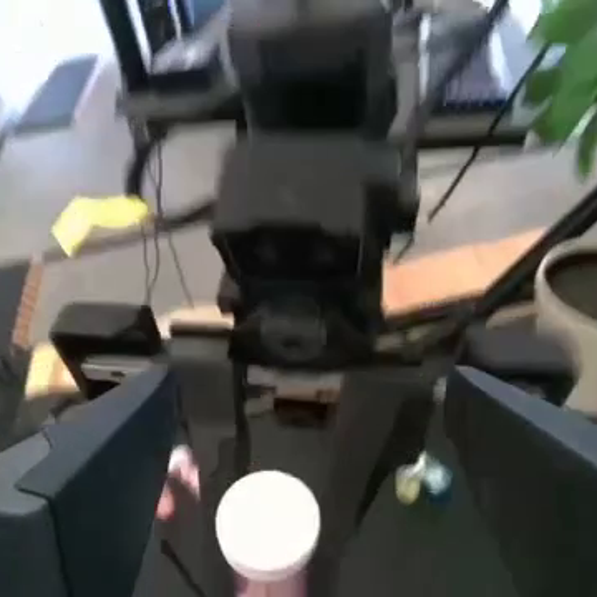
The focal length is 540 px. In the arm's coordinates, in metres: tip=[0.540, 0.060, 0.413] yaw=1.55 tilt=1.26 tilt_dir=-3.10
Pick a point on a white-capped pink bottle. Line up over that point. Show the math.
White-capped pink bottle: pixel (269, 534)
Spot straight below the gripper: (343, 548)
Gap right in the picture ≈ -0.016 m
Gap up in the picture ≈ -0.007 m (measured parallel to the ground, though from here the point appears above the landing spot)
Picture right, in the arm's axes = (cos(yaw), sin(yaw)) = (cos(1.55), sin(1.55)) = (0.021, 1.000)
Picture up, in the arm's axes = (-sin(yaw), cos(yaw)) = (-1.000, 0.021)
Move = gap right × picture right + gap up × picture up = -0.016 × (0.021, 1.000) + (-0.007) × (-1.000, 0.021) = (0.007, -0.016) m
New position = tip + move = (0.540, 0.060) + (0.007, -0.016) = (0.547, 0.044) m
Distance to move = √(0.007² + (-0.016)²) = 0.017 m
Already lined up (within 0.02 m)? 0.017 < 0.02, so yes
